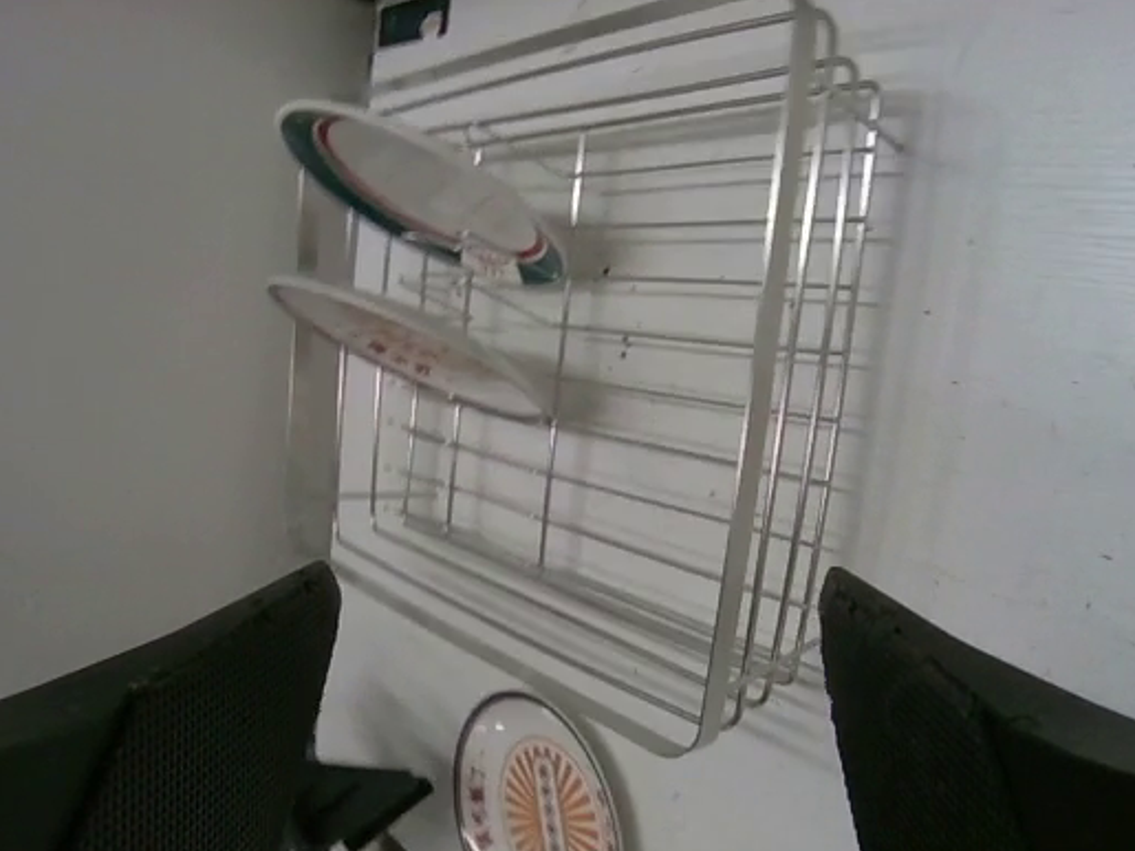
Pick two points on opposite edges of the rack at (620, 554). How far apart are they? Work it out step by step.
Real size ≈ 43.1 cm
Edges: (526, 682), (631, 9)
Apparent size = sqrt((631 - 526)^2 + (682 - 9)^2) = 681 px
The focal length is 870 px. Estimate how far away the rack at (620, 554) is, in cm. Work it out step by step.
Distance = focal length * real size / apparent size = 870 * 43.1 / 681 = 55.1 cm
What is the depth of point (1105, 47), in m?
0.33
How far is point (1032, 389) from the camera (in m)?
0.35
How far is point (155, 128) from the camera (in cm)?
68.9
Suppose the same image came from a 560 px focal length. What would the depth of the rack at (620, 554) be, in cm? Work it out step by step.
Distance = focal length * real size / apparent size = 560 * 43.1 / 681 = 35.4 cm
